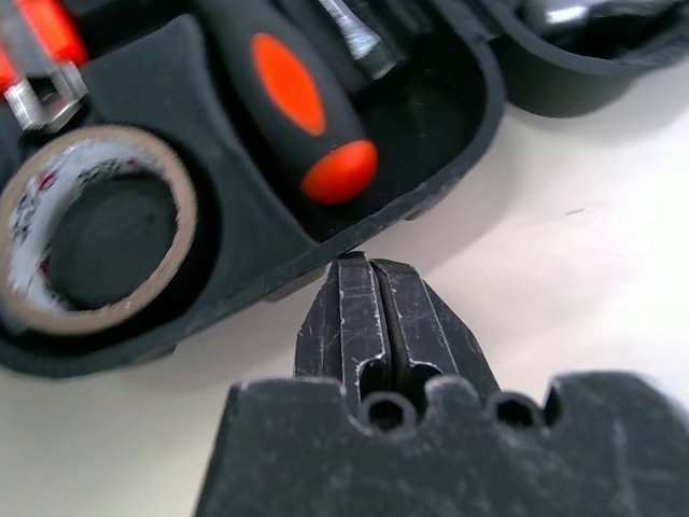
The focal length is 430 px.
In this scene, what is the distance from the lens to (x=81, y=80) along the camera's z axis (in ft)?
0.40

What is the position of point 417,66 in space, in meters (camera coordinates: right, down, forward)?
(0.024, -0.060, 0.136)

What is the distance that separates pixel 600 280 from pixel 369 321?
9.1 centimetres

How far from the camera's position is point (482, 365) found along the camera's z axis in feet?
0.22

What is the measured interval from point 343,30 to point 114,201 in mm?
86

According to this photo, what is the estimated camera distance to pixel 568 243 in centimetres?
12.9

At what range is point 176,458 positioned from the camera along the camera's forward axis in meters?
0.12

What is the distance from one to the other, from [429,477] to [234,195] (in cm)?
8.7

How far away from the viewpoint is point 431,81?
13.7 cm

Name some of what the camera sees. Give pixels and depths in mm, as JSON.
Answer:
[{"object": "screwdriver handle", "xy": [301, 107], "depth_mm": 114}]

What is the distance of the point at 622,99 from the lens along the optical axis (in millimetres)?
142

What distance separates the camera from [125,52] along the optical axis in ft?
0.41

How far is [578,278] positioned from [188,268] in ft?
0.36

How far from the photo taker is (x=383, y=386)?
2.58 inches

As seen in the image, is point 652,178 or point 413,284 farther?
point 652,178

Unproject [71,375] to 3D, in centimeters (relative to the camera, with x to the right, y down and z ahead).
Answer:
(-6.0, 2.7, 9.4)

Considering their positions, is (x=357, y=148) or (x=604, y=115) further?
(x=604, y=115)

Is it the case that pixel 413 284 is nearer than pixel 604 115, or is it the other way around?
pixel 413 284
